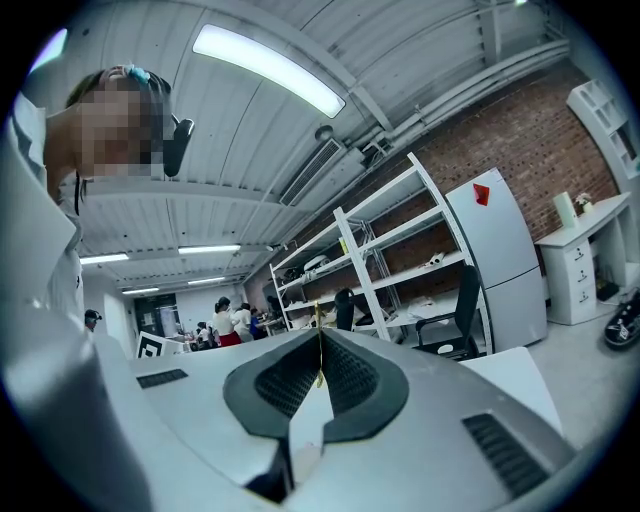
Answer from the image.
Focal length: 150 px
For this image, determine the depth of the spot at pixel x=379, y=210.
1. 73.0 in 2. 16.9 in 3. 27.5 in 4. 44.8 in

1.

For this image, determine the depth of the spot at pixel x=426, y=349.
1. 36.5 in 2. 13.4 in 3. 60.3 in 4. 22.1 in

1.

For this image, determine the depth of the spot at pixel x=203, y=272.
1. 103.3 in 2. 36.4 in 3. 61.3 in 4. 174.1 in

4.

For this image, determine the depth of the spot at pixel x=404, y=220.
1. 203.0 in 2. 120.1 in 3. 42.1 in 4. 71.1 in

4.

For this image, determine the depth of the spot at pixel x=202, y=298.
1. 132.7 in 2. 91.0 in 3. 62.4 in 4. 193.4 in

4.

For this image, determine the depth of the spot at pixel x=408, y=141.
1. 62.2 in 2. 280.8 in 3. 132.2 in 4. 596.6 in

1.

